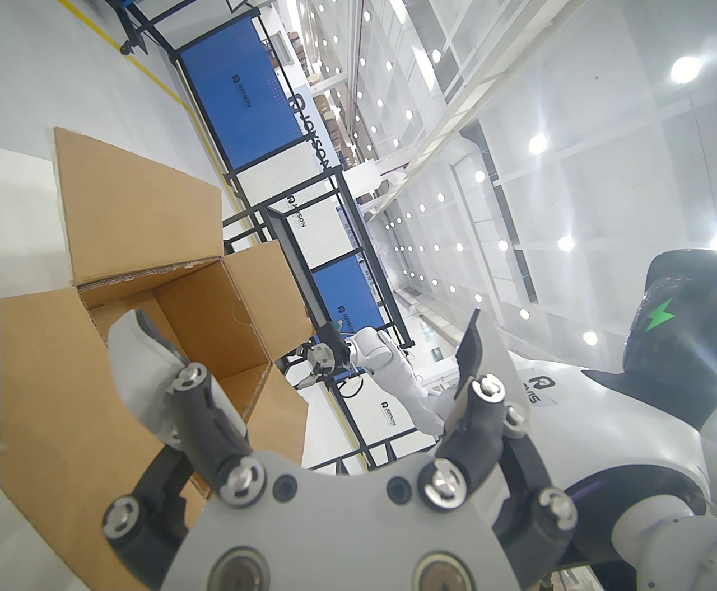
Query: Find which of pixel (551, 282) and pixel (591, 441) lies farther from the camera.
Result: pixel (551, 282)
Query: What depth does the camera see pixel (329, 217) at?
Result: approximately 320.0 centimeters
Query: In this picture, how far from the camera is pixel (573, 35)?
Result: approximately 282.4 centimeters
